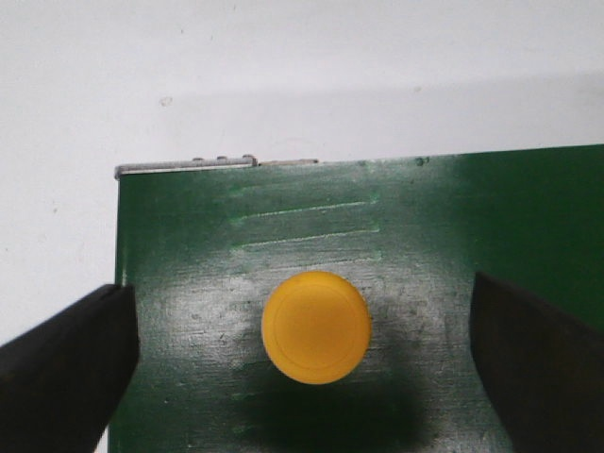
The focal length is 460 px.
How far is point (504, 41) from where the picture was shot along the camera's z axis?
32.3 centimetres

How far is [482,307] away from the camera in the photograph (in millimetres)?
100

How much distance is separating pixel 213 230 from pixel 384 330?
100 millimetres

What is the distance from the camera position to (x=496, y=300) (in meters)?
0.095

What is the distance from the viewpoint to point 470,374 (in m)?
0.219

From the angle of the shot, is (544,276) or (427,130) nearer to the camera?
(544,276)

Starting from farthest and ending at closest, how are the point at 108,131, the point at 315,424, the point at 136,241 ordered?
the point at 108,131, the point at 136,241, the point at 315,424

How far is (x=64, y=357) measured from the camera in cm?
7.3

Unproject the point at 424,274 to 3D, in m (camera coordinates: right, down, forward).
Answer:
(0.060, 0.034, 0.231)

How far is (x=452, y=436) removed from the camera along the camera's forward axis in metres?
0.213

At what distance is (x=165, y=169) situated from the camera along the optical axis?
24.9cm

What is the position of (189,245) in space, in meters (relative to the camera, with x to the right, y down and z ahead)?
(-0.059, 0.021, 0.241)

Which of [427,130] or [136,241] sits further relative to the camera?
[427,130]

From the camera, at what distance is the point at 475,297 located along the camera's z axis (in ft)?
0.340

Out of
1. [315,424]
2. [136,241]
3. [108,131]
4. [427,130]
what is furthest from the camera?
[108,131]

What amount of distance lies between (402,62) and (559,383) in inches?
11.15

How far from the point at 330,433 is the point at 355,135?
0.183m

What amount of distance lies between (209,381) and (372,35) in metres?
0.252

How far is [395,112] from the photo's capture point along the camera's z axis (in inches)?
12.42

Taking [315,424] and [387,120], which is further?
[387,120]

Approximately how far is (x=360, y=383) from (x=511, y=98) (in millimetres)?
212

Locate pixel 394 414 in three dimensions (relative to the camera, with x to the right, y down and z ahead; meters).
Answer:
(0.043, 0.097, 0.216)

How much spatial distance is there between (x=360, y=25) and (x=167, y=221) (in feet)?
0.657
